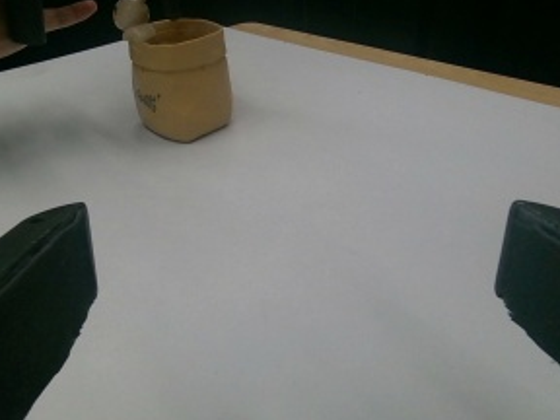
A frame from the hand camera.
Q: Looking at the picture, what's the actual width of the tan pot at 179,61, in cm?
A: 7.4cm
